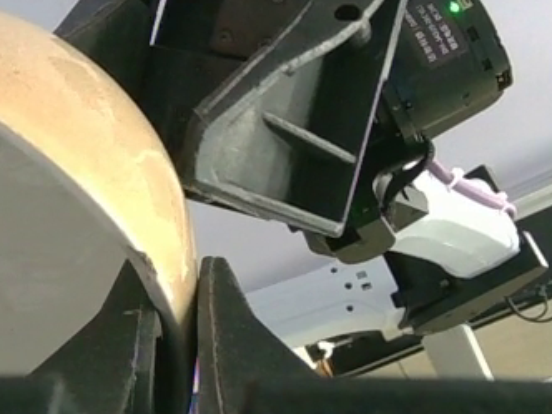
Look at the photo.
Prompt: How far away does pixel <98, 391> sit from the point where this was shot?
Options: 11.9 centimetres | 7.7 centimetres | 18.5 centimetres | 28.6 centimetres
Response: 7.7 centimetres

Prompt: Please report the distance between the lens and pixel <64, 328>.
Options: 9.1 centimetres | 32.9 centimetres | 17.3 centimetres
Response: 17.3 centimetres

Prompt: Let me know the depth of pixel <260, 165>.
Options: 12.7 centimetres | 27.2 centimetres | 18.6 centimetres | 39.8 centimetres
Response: 18.6 centimetres

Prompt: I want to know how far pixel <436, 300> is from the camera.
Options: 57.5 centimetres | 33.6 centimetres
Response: 57.5 centimetres

